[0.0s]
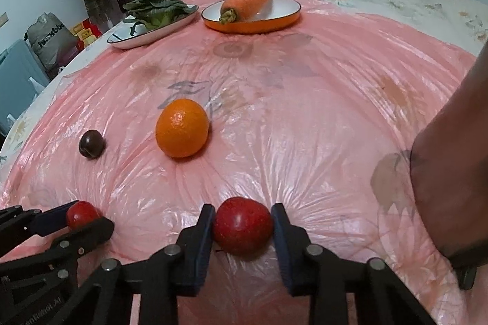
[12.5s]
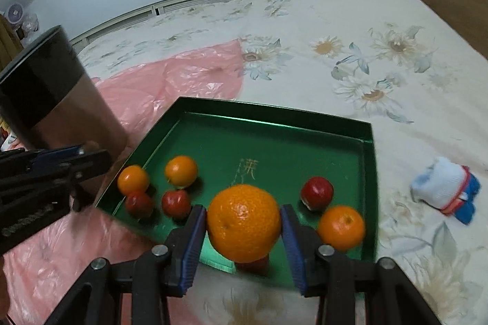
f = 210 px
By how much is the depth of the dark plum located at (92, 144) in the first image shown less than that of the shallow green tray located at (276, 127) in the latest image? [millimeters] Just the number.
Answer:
143
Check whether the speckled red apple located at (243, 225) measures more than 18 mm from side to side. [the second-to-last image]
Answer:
yes
